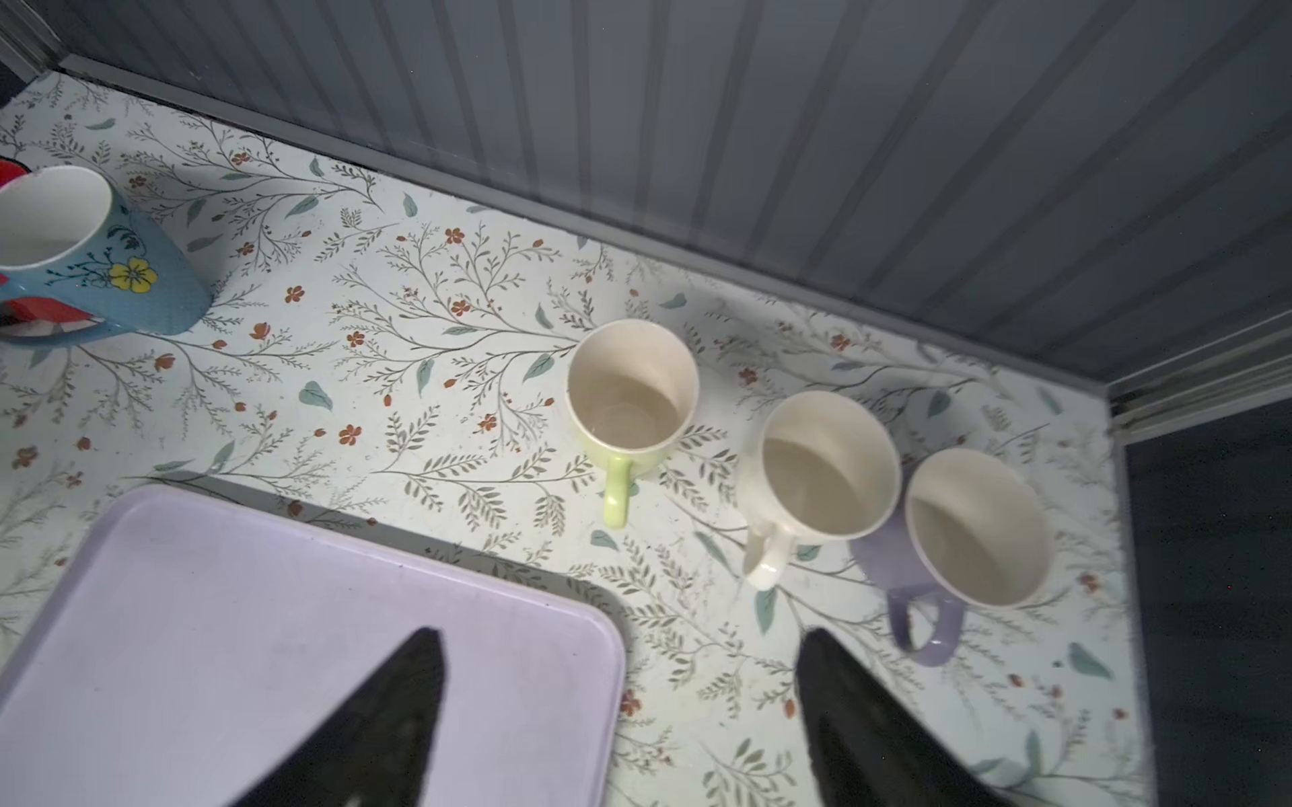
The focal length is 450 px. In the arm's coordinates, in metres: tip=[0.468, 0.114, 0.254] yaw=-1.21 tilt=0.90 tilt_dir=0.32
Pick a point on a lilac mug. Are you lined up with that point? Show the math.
Lilac mug: pixel (980, 523)
Spot straight below the gripper: (601, 625)
Offset right in the picture ≈ 0.248 m
Offset up in the picture ≈ 0.054 m
Picture right, in the arm's axes = (cos(yaw), sin(yaw)) = (cos(-1.21), sin(-1.21)) = (0.353, -0.936)
Picture up, in the arm's axes = (-sin(yaw), cos(yaw)) = (0.936, 0.353)
Move = offset right × picture right + offset up × picture up = 0.248 × (0.353, -0.936) + 0.054 × (0.936, 0.353) = (0.138, -0.213) m
Target = tip + move = (0.468, 0.114) + (0.138, -0.213) = (0.606, -0.099) m
Distance to move = √(0.138² + (-0.213)²) = 0.254 m
Lined up (within 0.02 m)? 0.254 ≥ 0.02, so no
